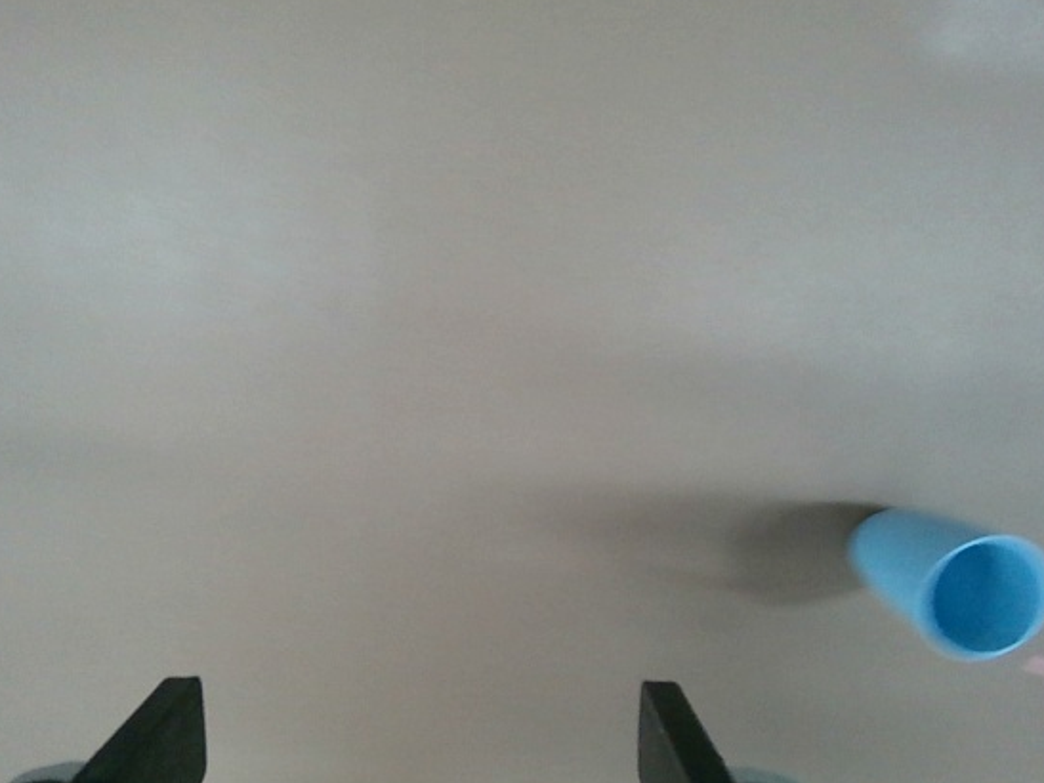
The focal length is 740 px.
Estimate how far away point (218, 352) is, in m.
0.499
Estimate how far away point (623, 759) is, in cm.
56.4
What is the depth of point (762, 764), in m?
0.568
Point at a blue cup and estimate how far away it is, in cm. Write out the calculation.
Pixel: (972, 589)
Edges: (933, 646), (964, 524)
Apparent span = sqrt((964 - 933)^2 + (646 - 524)^2) = 126 px
Actual span ≈ 7.8 cm
Depth = focal length * actual span / apparent span = 740 * 7.8 / 126 = 45.8 cm
